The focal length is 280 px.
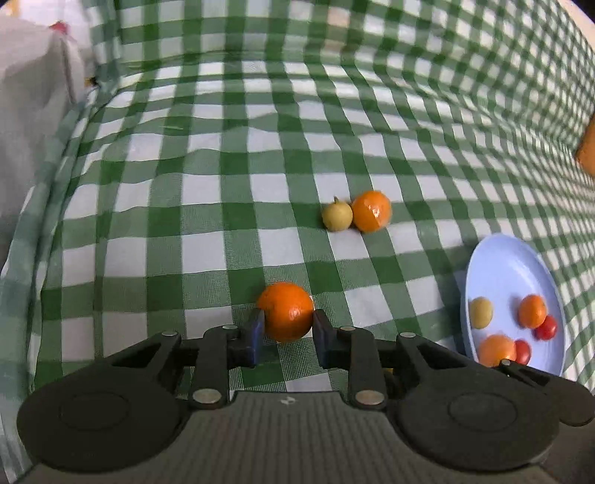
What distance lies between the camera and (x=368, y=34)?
0.33 meters

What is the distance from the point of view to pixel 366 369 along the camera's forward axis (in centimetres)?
7.3

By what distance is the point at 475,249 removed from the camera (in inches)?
8.77

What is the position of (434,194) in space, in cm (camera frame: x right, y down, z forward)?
(16.3, -6.0, 27.8)

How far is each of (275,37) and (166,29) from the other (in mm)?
162

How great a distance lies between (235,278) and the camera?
199 mm

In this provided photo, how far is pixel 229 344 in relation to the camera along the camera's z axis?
0.324ft

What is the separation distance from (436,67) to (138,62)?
51.5 cm

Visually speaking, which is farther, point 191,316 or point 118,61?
point 118,61

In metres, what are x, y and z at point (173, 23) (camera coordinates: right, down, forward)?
(-0.162, -0.312, 0.262)

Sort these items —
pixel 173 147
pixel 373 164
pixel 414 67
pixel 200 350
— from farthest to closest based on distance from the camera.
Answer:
1. pixel 414 67
2. pixel 373 164
3. pixel 173 147
4. pixel 200 350

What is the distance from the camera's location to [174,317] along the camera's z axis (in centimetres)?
17.5

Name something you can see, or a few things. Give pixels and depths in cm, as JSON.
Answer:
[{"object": "small yellow fruit", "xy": [337, 216], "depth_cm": 22.6}, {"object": "wrapped orange", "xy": [372, 211], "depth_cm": 22.7}, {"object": "orange mandarin", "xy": [285, 311], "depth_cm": 14.2}, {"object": "pale blue plate", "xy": [495, 261], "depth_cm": 24.6}]

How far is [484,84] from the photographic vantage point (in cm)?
40.9

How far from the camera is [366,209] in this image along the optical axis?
228 millimetres

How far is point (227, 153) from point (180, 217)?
81 millimetres

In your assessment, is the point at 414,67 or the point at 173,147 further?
the point at 414,67

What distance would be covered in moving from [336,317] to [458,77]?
0.54 metres
